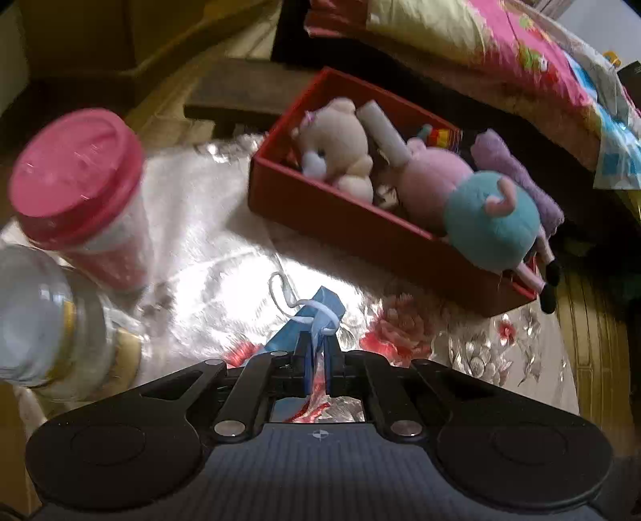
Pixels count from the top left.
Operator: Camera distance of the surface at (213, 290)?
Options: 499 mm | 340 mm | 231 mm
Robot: 231 mm
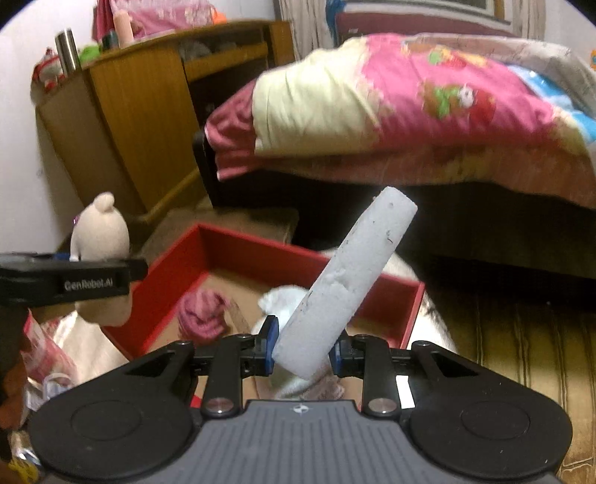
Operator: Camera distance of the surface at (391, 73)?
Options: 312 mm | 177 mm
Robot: 312 mm
